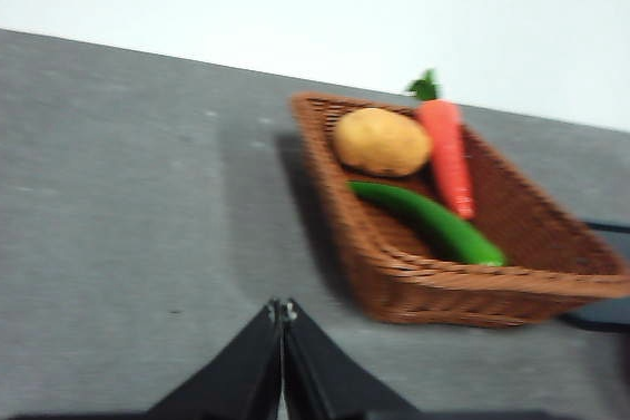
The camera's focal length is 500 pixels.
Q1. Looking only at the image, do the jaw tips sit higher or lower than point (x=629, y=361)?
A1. higher

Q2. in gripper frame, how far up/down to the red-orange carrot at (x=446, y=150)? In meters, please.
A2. down: 0.039 m

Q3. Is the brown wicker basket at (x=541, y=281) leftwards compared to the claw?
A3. no

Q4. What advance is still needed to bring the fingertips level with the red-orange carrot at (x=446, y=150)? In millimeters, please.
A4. 347 mm

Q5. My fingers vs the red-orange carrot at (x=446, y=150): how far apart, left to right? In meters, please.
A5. right: 0.153 m

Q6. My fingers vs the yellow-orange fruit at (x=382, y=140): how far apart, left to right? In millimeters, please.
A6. right: 91 mm

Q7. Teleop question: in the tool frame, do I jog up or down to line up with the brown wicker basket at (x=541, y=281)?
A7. down

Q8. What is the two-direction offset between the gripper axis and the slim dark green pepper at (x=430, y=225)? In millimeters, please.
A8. right: 113 mm and down: 72 mm

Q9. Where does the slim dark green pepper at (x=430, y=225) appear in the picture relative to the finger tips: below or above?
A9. above

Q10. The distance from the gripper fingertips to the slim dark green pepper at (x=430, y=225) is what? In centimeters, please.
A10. 27.7 cm

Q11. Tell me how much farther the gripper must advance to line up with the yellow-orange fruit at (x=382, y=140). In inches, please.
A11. 13.3 in

